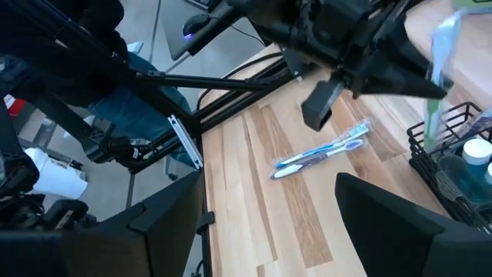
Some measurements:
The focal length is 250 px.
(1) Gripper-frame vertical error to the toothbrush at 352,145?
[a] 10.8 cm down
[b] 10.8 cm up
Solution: a
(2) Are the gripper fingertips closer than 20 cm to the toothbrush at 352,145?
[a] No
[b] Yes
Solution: a
